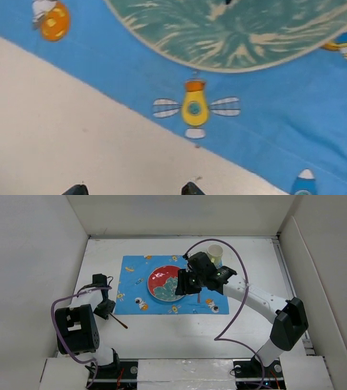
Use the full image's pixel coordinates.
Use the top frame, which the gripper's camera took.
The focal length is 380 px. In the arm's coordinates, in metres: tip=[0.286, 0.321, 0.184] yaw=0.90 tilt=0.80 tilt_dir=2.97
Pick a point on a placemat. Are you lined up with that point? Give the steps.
Placemat: at (269, 120)
Where the gripper would land if lowered straight down: (231, 130)
Error right in the picture: about 0.028 m
Error up in the picture: about 0.010 m
Picture right, in the arm's axes = (cos(yaw), sin(yaw)) = (cos(0.90), sin(0.90)) = (0.622, 0.783)
Picture up, in the arm's axes = (-sin(yaw), cos(yaw)) = (-0.783, 0.622)
Move = error right * picture right + error up * picture up = 0.028 * (0.622, 0.783) + 0.010 * (-0.783, 0.622) = (0.010, 0.028) m
Goal = tip + move = (0.286, 0.321) + (0.010, 0.028) = (0.296, 0.349) m
Distance to move = sqrt(0.010^2 + 0.028^2) = 0.030 m
Lined up (within 0.02 m)? 0.030 >= 0.02, so no
